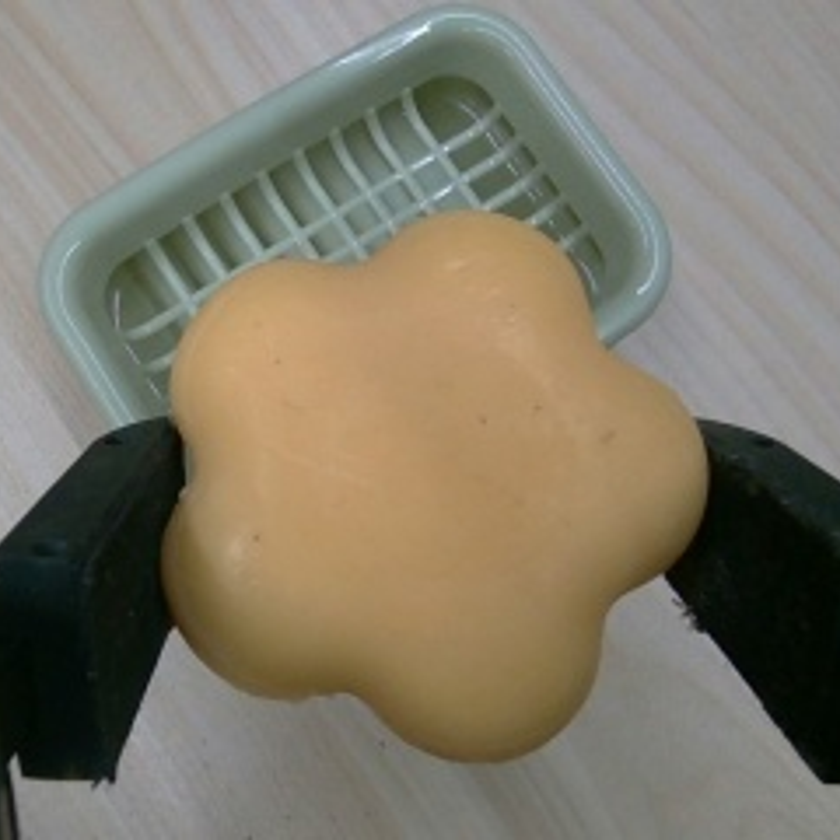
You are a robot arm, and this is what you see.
The way the orange flower-shaped soap must go, vertically in the frame, to land at the pale green slotted soap dish seen at x=435, y=124 is up.
the depth move for the pale green slotted soap dish seen at x=435, y=124 to reach the orange flower-shaped soap, relative to the camera, is closer
